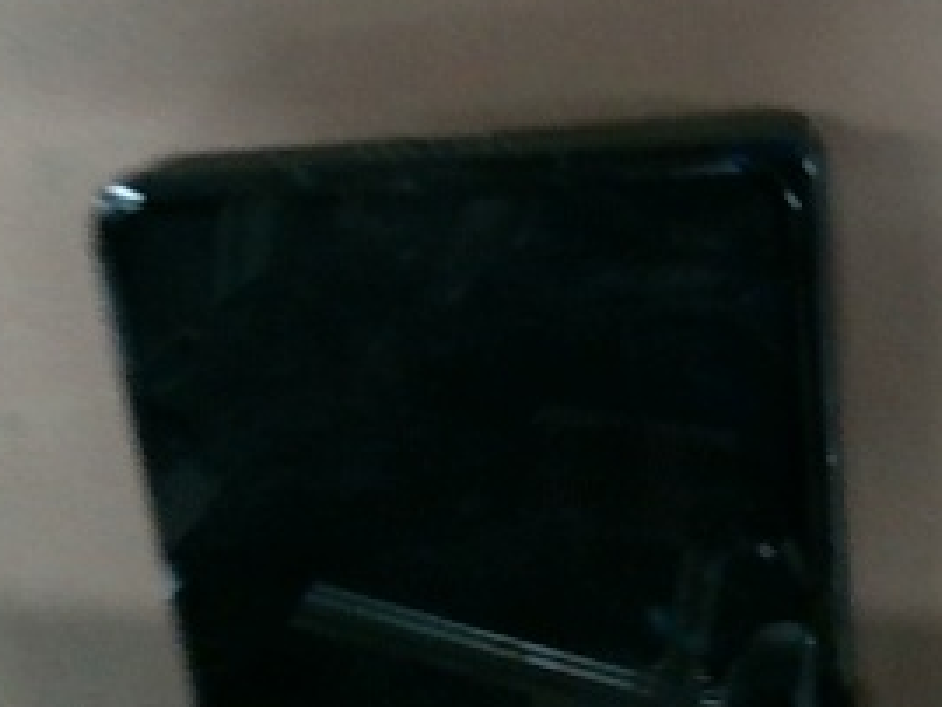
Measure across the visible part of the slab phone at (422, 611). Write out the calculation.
Physical size ≈ 6.8 cm
Opposite edges: (180, 625), (841, 589)
Size in pixels = sqrt((841 - 180)^2 + (625 - 589)^2) = 662 px
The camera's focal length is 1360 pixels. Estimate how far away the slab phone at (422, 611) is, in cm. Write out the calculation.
Depth = focal length * physical size / size in pixels = 1360 * 6.8 / 662 = 14.0 cm
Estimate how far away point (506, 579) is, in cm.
13.2
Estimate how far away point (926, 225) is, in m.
0.129
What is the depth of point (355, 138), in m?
0.134
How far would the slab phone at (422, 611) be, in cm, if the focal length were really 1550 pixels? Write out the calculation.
Depth = focal length * physical size / size in pixels = 1550 * 6.8 / 662 = 15.9 cm
